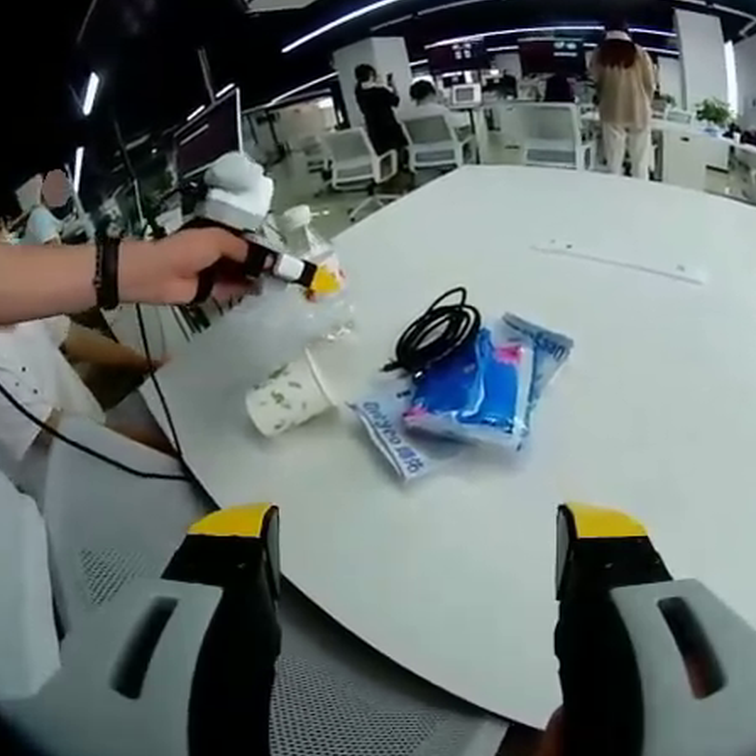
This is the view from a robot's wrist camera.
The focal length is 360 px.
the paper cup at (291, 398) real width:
5.4 centimeters
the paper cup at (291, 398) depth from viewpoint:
32.3 centimeters
